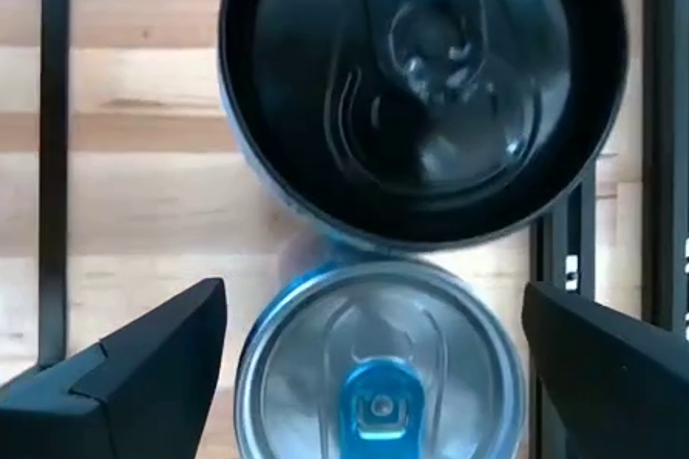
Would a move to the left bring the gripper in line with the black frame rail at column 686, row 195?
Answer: no
